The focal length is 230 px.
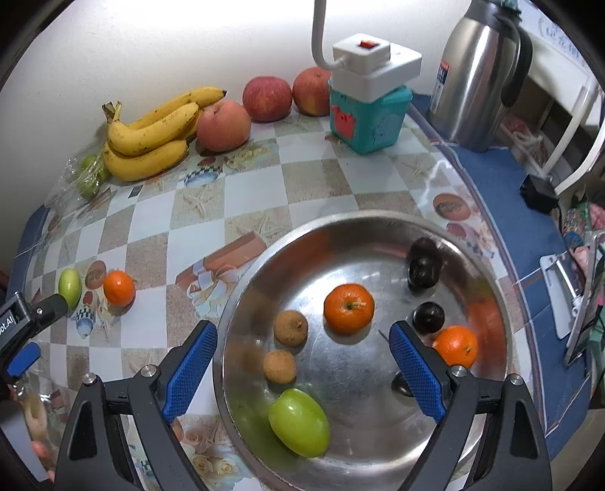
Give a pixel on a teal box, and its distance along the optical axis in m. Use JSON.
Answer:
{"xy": [365, 121], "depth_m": 0.210}

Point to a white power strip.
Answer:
(374, 62)

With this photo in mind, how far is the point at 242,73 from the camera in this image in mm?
280

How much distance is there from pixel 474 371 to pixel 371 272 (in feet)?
0.442

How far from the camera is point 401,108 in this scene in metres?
0.203

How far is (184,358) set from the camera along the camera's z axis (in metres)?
0.077

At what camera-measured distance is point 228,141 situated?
0.824ft

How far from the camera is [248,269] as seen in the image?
0.168 meters

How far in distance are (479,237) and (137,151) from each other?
0.444m

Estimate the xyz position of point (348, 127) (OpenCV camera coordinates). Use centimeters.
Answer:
(5.5, -15.6, 23.7)

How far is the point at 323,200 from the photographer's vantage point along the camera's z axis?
0.226 m

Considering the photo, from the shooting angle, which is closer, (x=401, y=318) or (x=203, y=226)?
(x=401, y=318)

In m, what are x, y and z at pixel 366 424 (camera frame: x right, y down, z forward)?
(0.051, 0.128, 0.142)

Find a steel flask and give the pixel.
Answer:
(480,76)

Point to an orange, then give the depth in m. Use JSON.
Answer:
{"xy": [349, 308], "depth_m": 0.154}

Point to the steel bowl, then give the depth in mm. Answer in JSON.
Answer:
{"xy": [264, 264], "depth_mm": 169}

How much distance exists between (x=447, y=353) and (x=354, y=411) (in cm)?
8.3

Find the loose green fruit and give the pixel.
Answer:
(69, 288)

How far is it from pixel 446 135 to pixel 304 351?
365 mm

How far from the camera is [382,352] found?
0.166m

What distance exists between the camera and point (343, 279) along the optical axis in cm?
19.2

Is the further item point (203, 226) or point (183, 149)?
point (183, 149)

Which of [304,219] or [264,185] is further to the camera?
[264,185]
